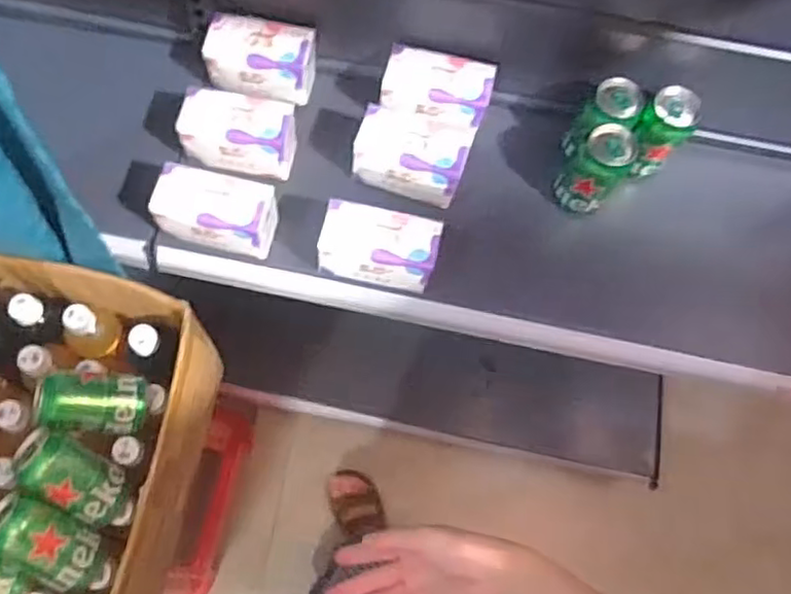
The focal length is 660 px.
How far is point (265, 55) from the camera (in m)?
0.792
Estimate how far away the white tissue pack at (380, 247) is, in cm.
75.1
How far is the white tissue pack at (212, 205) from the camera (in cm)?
75.7
